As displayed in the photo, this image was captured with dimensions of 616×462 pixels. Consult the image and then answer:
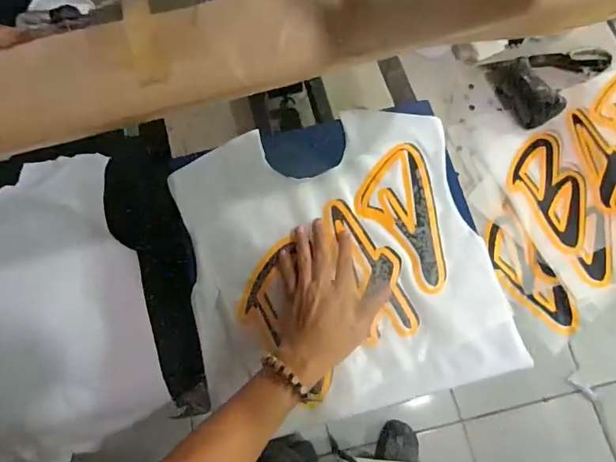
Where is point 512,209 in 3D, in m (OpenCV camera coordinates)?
(0.328, -0.035, 0.724)

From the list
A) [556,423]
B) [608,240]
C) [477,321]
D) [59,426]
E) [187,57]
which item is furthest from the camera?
[556,423]

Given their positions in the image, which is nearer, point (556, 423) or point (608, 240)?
point (608, 240)

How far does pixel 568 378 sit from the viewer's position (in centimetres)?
131.8

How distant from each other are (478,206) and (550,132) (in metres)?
0.189

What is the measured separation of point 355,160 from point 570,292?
382 millimetres

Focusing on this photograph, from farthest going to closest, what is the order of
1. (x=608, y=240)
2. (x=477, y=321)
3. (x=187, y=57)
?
(x=608, y=240) > (x=477, y=321) > (x=187, y=57)

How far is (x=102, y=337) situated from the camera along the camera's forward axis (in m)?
0.642

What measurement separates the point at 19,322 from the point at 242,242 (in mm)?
418

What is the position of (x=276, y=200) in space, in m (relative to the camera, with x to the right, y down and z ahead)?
(-0.043, -0.041, 0.608)

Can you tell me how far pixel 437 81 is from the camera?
80.4cm

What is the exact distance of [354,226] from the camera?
0.595 m

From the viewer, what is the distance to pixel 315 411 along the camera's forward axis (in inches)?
21.16

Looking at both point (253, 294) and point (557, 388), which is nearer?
point (253, 294)

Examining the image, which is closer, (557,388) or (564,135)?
(564,135)

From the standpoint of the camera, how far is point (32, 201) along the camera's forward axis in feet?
2.248

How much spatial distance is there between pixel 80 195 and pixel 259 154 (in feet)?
0.939

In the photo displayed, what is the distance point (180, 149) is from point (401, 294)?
0.456 m

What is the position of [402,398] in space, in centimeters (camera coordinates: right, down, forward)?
(11.6, 20.4, 54.8)

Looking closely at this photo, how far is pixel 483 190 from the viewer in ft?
2.429

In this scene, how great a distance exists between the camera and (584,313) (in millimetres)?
666

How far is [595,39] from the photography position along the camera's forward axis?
0.829 metres

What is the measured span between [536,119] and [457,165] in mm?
151
